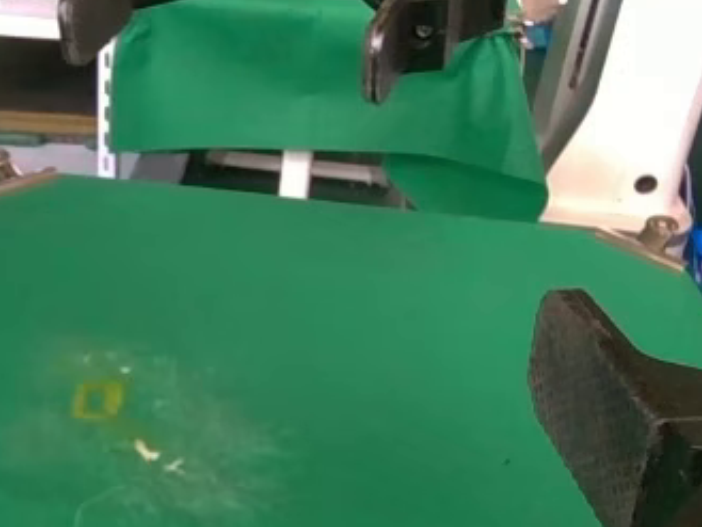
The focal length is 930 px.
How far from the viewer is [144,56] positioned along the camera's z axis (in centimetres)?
140.8

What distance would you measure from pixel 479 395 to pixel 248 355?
0.514ft

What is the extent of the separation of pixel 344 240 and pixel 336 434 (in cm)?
22.7

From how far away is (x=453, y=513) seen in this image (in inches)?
22.00

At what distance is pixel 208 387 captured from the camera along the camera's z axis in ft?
1.984

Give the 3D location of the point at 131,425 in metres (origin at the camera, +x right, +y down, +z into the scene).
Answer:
(-0.136, 0.101, 0.561)

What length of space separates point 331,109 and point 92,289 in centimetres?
83.9

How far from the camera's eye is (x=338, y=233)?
2.589 feet

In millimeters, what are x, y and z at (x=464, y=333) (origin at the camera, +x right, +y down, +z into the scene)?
(78, 51, 706)

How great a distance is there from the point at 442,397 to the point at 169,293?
0.208m

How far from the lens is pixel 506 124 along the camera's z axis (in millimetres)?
1448

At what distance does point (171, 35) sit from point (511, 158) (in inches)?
21.38

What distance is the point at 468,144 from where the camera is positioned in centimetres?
145.4

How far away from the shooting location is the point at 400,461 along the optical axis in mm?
585

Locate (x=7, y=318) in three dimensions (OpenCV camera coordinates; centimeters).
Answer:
(-24.0, 3.9, 62.0)

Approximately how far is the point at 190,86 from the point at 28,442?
0.976m

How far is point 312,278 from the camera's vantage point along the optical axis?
72.9 centimetres

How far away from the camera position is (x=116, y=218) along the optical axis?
0.752m
